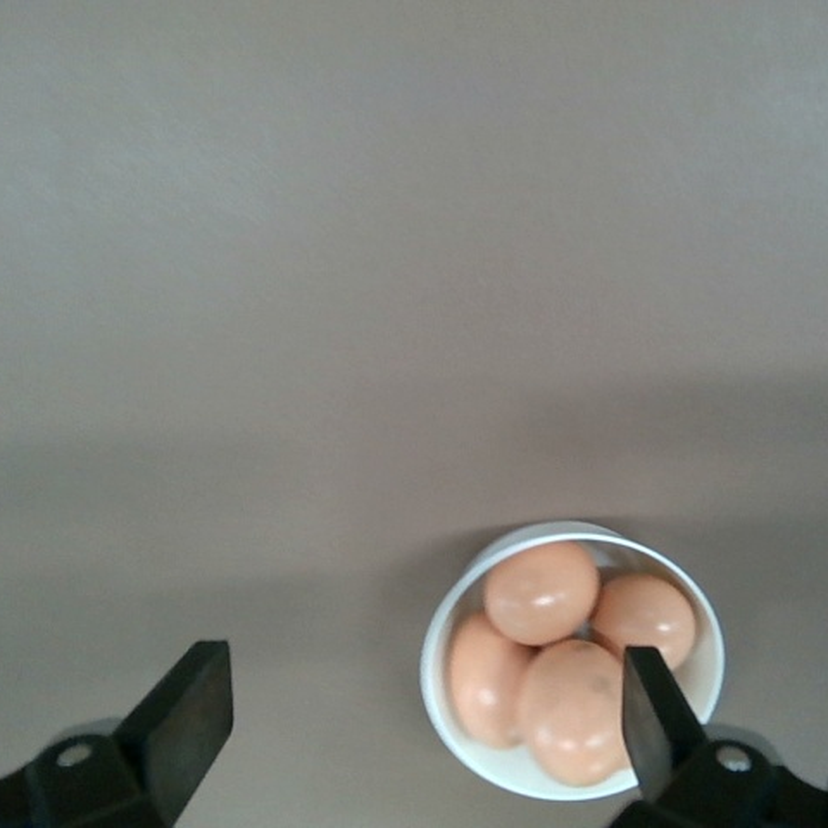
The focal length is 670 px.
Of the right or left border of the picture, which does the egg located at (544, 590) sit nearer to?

right

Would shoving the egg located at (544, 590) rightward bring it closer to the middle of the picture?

no

